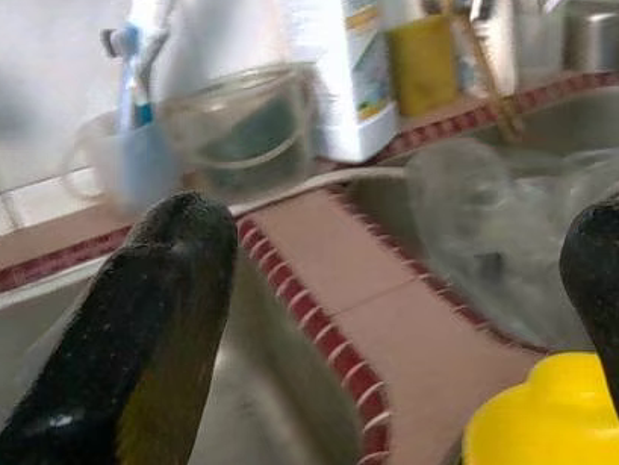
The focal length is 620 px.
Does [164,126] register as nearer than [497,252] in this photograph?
Yes

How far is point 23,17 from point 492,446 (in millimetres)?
452

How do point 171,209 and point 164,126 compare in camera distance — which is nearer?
point 171,209

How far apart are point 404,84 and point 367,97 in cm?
9.8

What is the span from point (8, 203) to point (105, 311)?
508 mm

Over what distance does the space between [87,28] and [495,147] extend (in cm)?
38.5

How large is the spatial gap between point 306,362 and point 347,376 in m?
0.06

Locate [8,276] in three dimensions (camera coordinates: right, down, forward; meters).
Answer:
(-0.223, 0.032, 0.474)

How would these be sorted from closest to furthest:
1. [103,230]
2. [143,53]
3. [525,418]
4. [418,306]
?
[525,418] < [418,306] < [143,53] < [103,230]

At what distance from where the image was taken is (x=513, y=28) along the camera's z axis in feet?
1.87

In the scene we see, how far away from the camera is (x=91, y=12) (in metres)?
0.48

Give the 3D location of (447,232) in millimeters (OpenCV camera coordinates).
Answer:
(123, 0, 536)

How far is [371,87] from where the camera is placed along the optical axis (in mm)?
508

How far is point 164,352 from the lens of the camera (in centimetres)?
6.8

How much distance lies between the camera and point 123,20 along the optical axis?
1.621 ft

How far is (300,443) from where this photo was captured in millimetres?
453

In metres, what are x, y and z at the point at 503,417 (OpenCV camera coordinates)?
(0.064, 0.061, 0.202)

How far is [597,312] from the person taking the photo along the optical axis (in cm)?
9.0

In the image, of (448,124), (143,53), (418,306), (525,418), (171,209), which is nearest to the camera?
(171,209)

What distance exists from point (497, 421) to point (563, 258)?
114 mm

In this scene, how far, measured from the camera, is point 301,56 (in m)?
0.50

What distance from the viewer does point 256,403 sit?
0.50m
